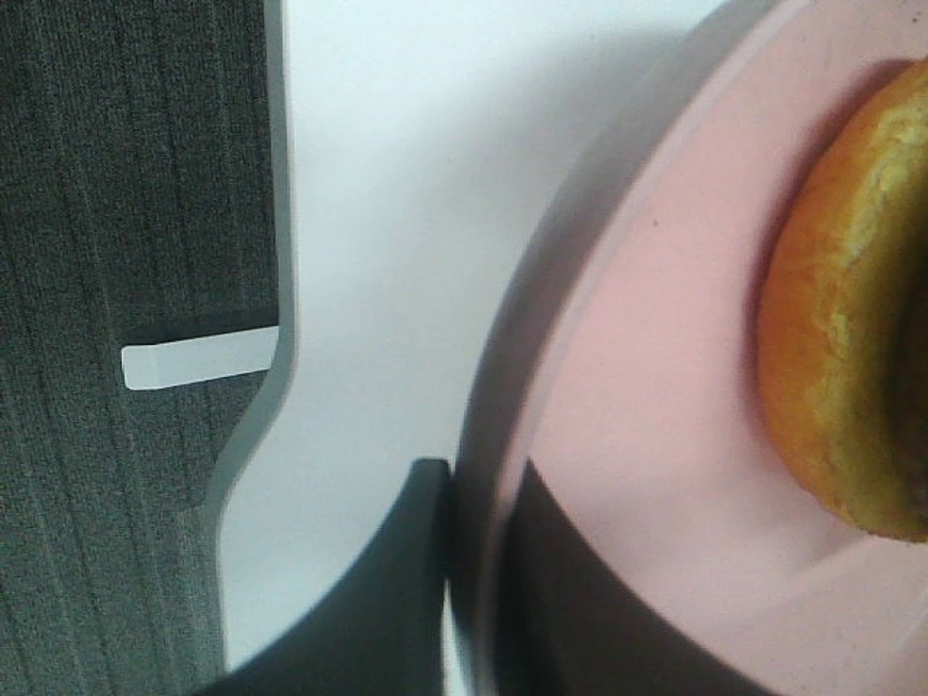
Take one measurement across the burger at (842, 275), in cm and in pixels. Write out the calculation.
Real size ≈ 7.2 cm
Opposite edges: (842, 131), (842, 518)
Apparent size = 518 − 131 = 387 px
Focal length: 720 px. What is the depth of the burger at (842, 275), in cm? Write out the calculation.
Depth = focal length × real size ÷ apparent size = 720 × 7.2 ÷ 387 = 13.4 cm
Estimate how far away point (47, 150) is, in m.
0.824
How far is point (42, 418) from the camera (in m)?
0.917
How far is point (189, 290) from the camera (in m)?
0.941
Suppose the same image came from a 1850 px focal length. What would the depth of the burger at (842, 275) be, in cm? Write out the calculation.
Depth = focal length × real size ÷ apparent size = 1850 × 7.2 ÷ 387 = 34.4 cm
